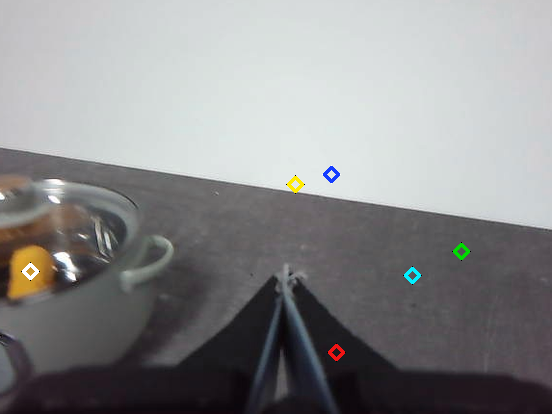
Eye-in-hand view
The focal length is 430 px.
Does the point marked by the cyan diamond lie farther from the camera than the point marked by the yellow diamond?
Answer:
No.
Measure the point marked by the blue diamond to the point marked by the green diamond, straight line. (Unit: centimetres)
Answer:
26.6 cm.
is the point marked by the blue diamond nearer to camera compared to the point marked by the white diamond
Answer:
No.
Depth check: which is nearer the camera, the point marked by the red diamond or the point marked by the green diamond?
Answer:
The point marked by the red diamond.
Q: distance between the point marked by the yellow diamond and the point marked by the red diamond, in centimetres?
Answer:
76.3 cm.
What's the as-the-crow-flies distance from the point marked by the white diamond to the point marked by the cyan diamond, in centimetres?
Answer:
48.0 cm.
